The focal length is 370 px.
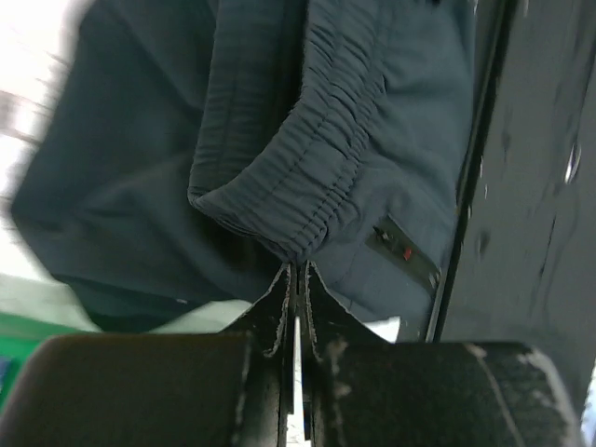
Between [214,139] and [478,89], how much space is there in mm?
195

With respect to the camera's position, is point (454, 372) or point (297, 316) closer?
point (454, 372)

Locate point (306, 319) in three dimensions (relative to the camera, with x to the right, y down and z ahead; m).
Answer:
(0.001, 0.023, 0.089)

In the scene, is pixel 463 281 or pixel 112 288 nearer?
pixel 112 288

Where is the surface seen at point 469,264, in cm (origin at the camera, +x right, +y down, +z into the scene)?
(11.8, 2.8, 25.8)

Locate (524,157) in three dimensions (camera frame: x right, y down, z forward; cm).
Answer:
(15.6, -4.7, 25.4)

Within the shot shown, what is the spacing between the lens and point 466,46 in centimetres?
23.4

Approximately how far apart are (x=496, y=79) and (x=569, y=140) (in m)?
0.066

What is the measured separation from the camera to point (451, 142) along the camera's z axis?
0.234 meters

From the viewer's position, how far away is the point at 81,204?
233 millimetres

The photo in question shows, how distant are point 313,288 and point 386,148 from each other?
0.120 metres

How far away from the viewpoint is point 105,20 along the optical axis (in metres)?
0.219

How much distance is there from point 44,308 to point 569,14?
42.0 cm

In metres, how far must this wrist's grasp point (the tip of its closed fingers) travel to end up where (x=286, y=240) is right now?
0.015

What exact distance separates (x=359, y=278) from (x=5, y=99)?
26.6 cm

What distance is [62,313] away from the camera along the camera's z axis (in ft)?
0.833

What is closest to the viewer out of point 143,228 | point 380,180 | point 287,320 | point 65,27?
point 287,320

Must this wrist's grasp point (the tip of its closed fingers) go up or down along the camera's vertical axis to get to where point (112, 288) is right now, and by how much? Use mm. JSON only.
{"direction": "down", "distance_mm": 22}

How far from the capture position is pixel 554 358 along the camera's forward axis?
0.848ft

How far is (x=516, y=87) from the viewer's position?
0.831 feet

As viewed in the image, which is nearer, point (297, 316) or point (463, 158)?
point (297, 316)

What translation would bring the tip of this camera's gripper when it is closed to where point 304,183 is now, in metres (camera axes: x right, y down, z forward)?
(0.002, -0.037, 0.011)

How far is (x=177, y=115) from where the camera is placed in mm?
231

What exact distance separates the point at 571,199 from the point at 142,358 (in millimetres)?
302

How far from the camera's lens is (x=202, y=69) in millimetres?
227

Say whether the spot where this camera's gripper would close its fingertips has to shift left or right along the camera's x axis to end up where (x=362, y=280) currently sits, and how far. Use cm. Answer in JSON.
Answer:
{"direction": "right", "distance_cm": 3.5}

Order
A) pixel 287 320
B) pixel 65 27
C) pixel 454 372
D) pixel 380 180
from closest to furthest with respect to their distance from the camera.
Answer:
pixel 454 372 → pixel 287 320 → pixel 380 180 → pixel 65 27
